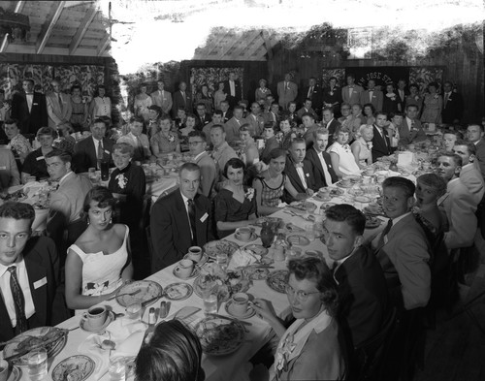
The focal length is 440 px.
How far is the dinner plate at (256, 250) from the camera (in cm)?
349.4
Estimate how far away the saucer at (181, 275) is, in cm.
308.5
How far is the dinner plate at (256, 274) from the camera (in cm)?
310.9
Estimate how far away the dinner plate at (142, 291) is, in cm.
280.6
